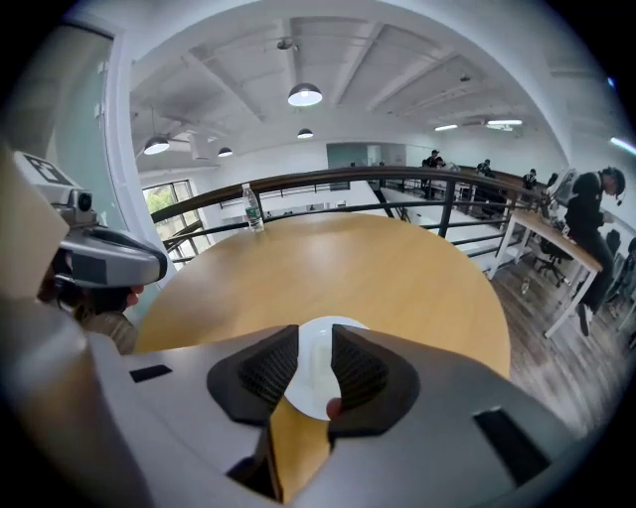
[request] What's the depth to the surface at (309,272)?
[reply] 0.379 m.
[request] Estimate depth: the white plate. Write None for anything that's not in the picture.
[reply] 0.157 m.
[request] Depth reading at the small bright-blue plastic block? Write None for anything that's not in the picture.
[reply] None
